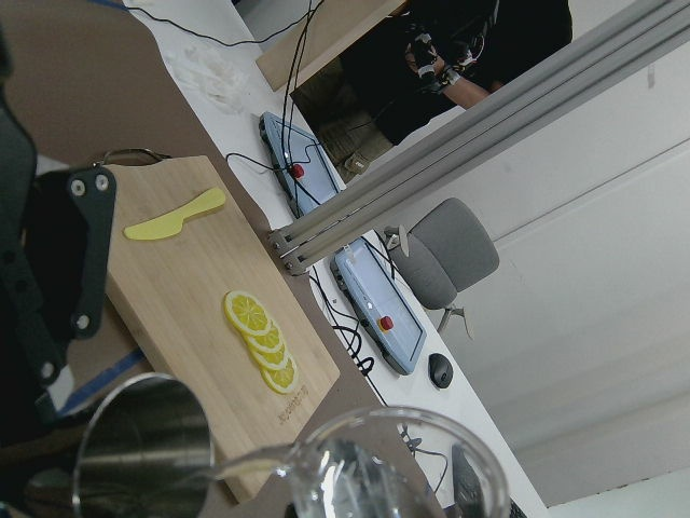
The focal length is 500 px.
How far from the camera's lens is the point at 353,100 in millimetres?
1572

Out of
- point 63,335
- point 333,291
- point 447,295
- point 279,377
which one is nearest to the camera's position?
point 63,335

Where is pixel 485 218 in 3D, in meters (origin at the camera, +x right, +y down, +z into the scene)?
(0.702, -0.195, 2.511)

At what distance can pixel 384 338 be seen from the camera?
1025mm

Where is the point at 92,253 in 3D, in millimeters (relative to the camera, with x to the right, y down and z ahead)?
(-85, -1, 166)

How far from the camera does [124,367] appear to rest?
40.7 centimetres

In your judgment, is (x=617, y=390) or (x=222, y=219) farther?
(x=617, y=390)

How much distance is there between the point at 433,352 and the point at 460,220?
96.3 cm

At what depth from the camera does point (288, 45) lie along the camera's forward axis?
123.0 centimetres

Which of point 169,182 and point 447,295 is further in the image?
point 447,295

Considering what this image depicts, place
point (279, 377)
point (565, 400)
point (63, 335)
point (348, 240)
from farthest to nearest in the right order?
point (565, 400)
point (348, 240)
point (279, 377)
point (63, 335)

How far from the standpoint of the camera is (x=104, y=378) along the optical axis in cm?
38.7

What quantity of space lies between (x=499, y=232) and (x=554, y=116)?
6.706 ft

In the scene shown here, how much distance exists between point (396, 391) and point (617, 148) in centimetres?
182.1

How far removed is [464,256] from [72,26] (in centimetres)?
188.8

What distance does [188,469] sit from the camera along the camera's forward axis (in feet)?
0.500

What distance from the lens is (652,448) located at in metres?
2.074

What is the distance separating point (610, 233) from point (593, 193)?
0.692 feet

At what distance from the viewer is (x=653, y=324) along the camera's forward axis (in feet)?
7.902

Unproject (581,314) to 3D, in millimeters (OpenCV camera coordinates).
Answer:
(1184, 288, 2509)

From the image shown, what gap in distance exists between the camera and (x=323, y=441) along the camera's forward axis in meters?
0.124

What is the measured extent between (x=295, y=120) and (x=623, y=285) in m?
1.906

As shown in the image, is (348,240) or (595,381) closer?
(348,240)
